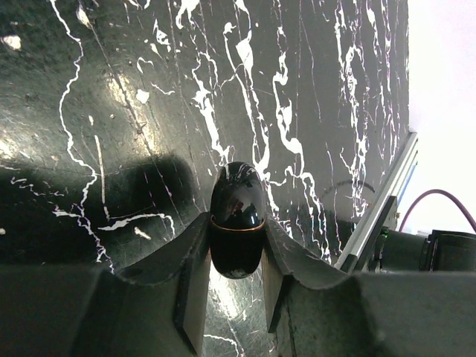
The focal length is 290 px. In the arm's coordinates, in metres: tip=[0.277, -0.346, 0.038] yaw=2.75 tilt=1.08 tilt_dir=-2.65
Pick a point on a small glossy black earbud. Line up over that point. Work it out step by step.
Small glossy black earbud: at (239, 202)
Spot straight below the gripper: (199, 211)
Error right in the image ≈ -0.022 m (as if seen from straight overhead; perspective puts the point's pixel right of the landing spot)
Error up in the image ≈ 0.015 m
Image right, in the arm's axes = (cos(yaw), sin(yaw)) = (cos(2.75), sin(2.75)) = (-0.924, 0.382)
Image up, in the arm's axes = (-sin(yaw), cos(yaw)) = (-0.382, -0.924)
Move = error right × image right + error up × image up = -0.022 × (-0.924, 0.382) + 0.015 × (-0.382, -0.924) = (0.015, -0.022) m
Goal = tip + move = (0.277, -0.346) + (0.015, -0.022) = (0.292, -0.368) m
Distance to move = √(0.015² + (-0.022)²) = 0.027 m
Lined up before the move (within 0.02 m)? 0.027 ≥ 0.02, so no
